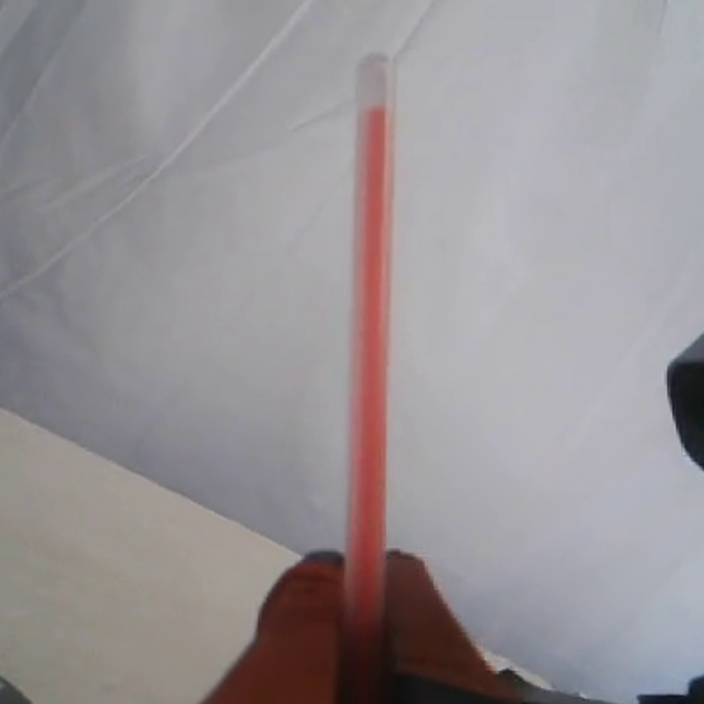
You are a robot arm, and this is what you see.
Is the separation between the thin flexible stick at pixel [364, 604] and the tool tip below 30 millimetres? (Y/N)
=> Y
